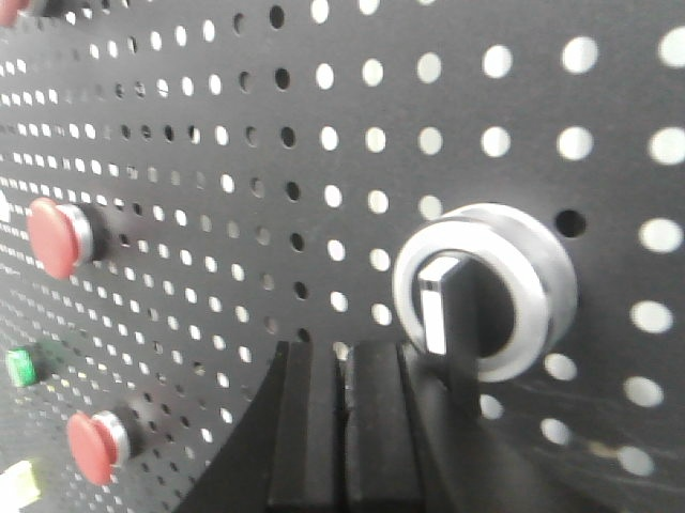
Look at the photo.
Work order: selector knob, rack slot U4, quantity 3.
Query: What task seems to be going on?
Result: Reaching to operate a panel knob
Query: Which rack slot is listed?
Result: The listed rack slot is U4.
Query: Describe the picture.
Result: A dark perforated panel holds a silver-ringed black knob, round red buttons and a small green piece, with dark gripper fingers in front.
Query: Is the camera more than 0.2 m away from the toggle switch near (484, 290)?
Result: Nope
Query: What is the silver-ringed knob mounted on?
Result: A dark perforated panel
